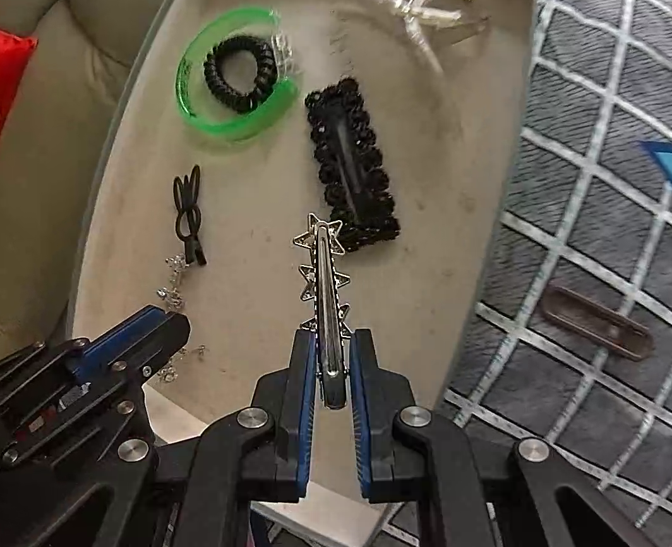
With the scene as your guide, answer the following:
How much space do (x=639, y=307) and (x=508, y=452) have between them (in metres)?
0.122

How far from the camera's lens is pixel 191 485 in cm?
5.5

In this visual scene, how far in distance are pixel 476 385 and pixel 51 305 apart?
648 mm

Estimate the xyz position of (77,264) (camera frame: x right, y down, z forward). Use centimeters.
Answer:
(-16.0, -0.3, 20.3)

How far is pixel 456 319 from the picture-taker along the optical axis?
159mm

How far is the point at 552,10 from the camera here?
0.141m

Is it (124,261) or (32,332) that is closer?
(124,261)

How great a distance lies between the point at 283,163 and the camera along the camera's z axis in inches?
7.30

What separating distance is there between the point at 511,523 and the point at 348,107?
0.554ft

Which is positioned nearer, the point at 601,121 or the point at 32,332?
the point at 601,121

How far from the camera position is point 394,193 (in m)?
0.168

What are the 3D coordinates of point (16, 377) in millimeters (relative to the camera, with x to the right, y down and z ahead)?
(-151, 53, 134)

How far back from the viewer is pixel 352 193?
0.540ft

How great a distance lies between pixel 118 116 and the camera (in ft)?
0.635

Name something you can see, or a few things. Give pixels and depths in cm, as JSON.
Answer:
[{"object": "brown hair clip", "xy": [596, 323], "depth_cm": 14.1}, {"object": "silver star hair clip", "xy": [323, 269], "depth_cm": 12.8}, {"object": "beige tray", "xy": [467, 168], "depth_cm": 15.7}]

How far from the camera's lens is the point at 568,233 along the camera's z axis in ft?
0.478

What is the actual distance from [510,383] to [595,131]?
0.394 feet

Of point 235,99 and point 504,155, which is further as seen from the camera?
point 235,99
